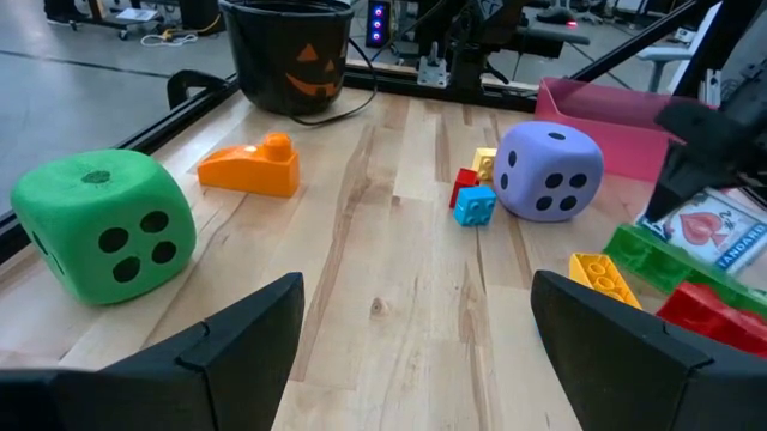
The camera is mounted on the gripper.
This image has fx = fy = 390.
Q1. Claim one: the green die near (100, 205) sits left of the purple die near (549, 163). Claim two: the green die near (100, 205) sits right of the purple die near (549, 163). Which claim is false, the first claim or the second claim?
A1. The second claim

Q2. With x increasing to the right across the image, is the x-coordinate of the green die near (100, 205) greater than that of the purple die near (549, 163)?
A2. No

